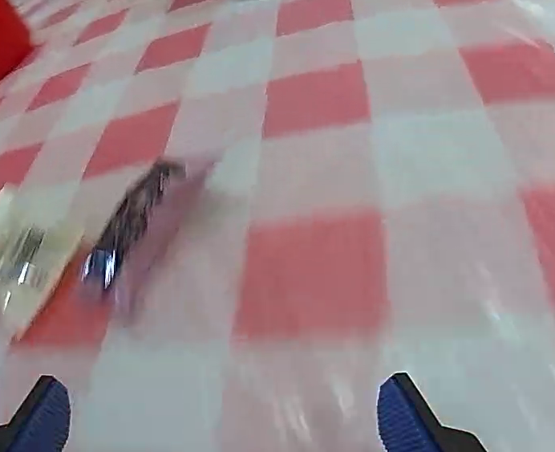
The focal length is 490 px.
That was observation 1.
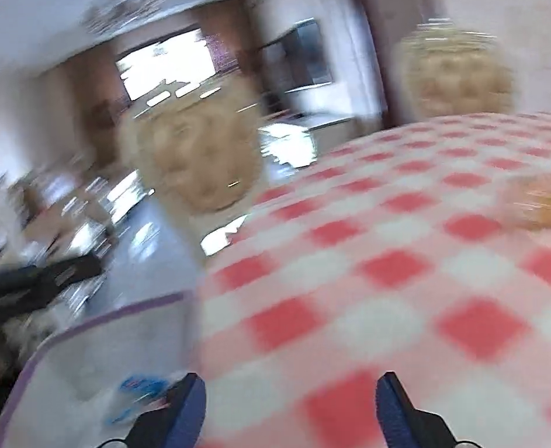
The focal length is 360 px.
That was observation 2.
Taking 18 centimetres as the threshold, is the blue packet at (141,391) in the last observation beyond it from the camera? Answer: yep
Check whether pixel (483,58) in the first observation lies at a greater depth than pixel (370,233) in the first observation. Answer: yep
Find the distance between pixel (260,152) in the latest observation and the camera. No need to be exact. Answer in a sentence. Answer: Pixel (260,152) in the latest observation appears at a camera distance of 134 centimetres.
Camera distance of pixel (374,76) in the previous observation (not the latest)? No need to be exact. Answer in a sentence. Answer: In camera coordinates, pixel (374,76) in the previous observation (not the latest) has a depth of 25 centimetres.
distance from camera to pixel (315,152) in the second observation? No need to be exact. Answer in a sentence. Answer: The depth of pixel (315,152) in the second observation is 322 centimetres.
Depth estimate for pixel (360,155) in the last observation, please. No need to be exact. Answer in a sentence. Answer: Along the camera's viewing axis, pixel (360,155) in the last observation is 72 centimetres out.
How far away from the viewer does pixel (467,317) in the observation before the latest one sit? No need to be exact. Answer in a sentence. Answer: As far as I can tell, pixel (467,317) in the observation before the latest one is 15 centimetres from the camera.
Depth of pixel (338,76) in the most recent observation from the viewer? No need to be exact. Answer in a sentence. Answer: Pixel (338,76) in the most recent observation sits 317 centimetres from the camera.
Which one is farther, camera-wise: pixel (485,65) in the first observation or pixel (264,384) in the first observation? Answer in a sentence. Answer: Of pixel (485,65) in the first observation and pixel (264,384) in the first observation, the camera is farther from pixel (485,65) in the first observation.
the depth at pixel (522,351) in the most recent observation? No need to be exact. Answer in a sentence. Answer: The estimated depth of pixel (522,351) in the most recent observation from the camera is 19 centimetres.
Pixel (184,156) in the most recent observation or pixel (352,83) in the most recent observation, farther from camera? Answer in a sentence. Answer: Measured from the camera, the farther of pixel (184,156) in the most recent observation and pixel (352,83) in the most recent observation is pixel (352,83) in the most recent observation.
